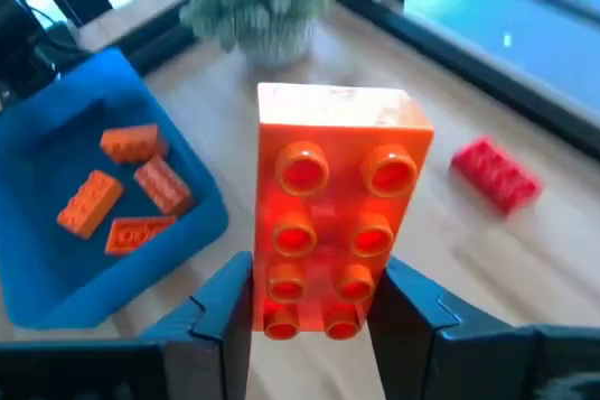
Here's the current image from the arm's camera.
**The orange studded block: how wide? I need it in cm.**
3.2

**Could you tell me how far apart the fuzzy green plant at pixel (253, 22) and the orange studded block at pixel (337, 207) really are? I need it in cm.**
30.9

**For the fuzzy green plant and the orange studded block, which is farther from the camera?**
fuzzy green plant

